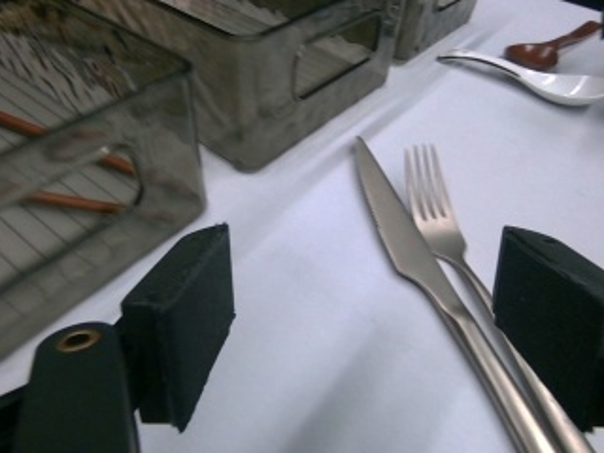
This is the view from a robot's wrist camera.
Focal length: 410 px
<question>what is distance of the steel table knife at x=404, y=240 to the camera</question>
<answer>20.0 centimeters</answer>
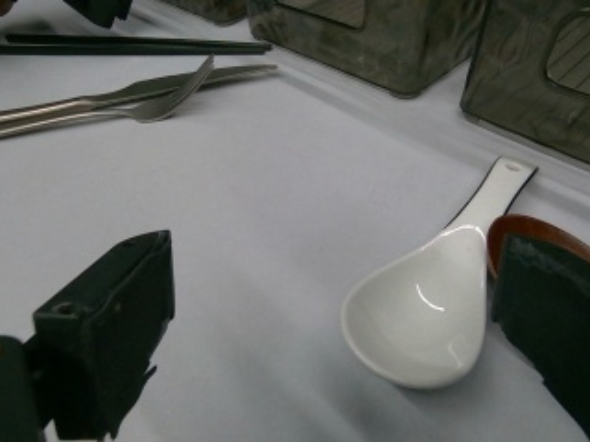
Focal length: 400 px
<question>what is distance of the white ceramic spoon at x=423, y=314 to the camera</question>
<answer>13.5 centimeters</answer>
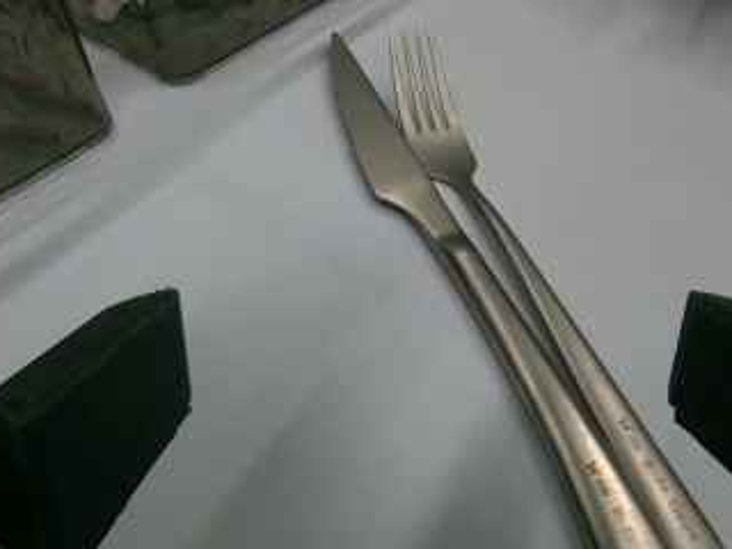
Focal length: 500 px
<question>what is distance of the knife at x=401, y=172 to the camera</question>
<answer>17.4 centimeters</answer>
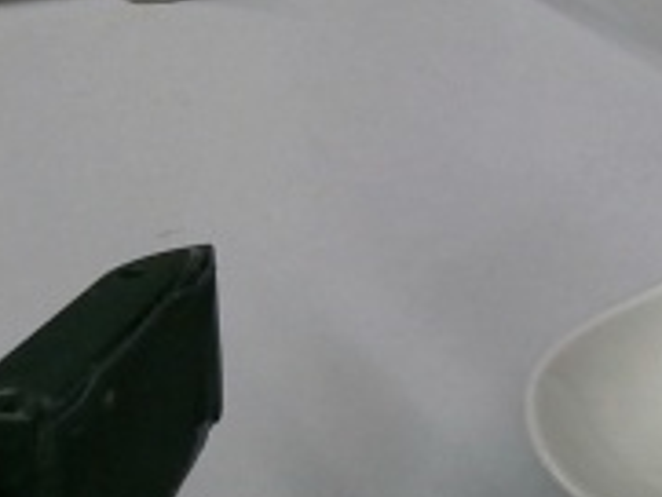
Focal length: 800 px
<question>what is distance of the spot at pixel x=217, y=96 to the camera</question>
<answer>21.4 centimeters</answer>
